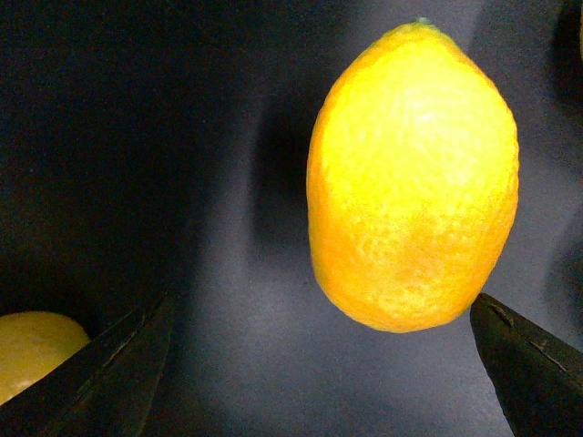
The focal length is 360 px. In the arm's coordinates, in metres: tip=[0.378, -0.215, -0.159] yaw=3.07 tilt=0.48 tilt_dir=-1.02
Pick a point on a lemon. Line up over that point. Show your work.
Lemon: at (415, 177)
Spot straight below the gripper: (320, 303)
Error right in the image ~ 0.024 m
Error up in the image ~ 0.036 m
Image right, in the arm's axes = (cos(yaw), sin(yaw)) = (cos(3.07), sin(3.07)) = (-0.997, 0.072)
Image up, in the arm's axes = (-sin(yaw), cos(yaw)) = (-0.072, -0.997)
Move = error right * image right + error up * image up = 0.024 * (-0.997, 0.072) + 0.036 * (-0.072, -0.997) = (-0.027, -0.034) m
New position = tip + move = (0.378, -0.215) + (-0.027, -0.034) = (0.351, -0.249) m
Distance to move = sqrt((-0.027)**2 + (-0.034)**2) = 0.043 m
Already lined up (within 0.02 m)? 0.043 >= 0.02, so no
